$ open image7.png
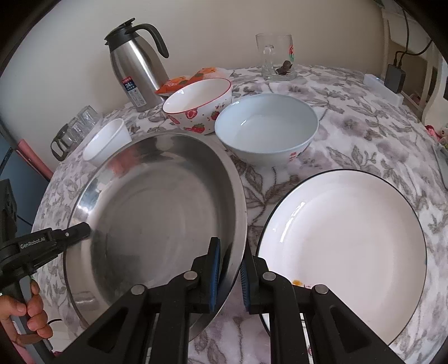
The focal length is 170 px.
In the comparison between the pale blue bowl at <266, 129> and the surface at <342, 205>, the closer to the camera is the surface at <342, 205>.
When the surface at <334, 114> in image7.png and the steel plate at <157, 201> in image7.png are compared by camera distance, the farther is the surface at <334, 114> in image7.png.
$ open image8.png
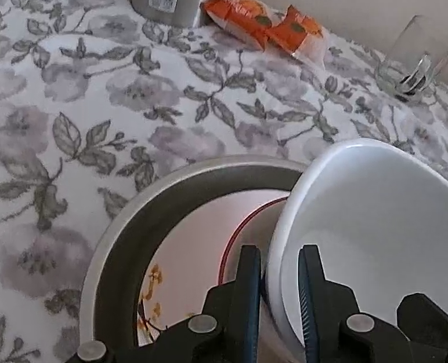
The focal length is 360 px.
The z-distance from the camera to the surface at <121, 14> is 16.1 inches.
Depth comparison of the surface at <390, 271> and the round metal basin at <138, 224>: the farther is the round metal basin at <138, 224>.
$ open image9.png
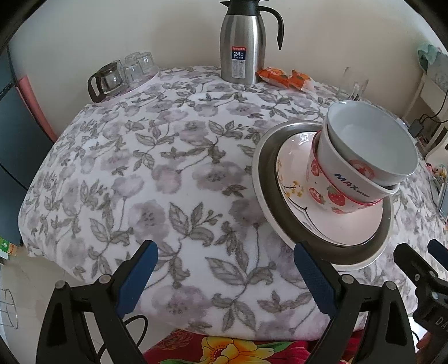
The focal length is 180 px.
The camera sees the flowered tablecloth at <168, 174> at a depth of 11.0 inches.
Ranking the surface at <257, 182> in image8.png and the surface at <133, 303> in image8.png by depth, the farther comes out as the surface at <257, 182> in image8.png.
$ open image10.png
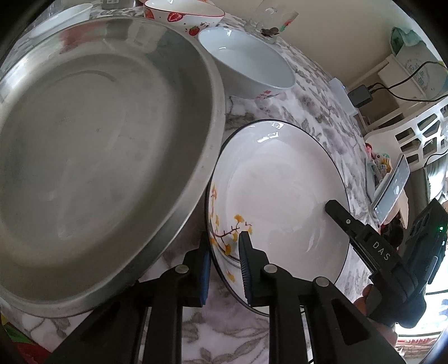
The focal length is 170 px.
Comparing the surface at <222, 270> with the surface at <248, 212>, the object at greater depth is the surface at <248, 212>.
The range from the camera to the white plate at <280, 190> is 6.3 inches.
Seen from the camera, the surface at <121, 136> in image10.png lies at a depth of 3.6 inches.
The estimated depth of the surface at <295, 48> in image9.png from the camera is 17.5 inches.
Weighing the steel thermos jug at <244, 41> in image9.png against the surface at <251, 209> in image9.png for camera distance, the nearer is the surface at <251, 209> in image9.png.
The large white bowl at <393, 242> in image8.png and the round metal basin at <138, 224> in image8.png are 5.4 inches apart.
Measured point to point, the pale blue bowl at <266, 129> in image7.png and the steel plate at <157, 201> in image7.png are 6.1 inches apart.
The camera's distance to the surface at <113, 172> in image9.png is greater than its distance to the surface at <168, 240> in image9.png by 2.6 inches.
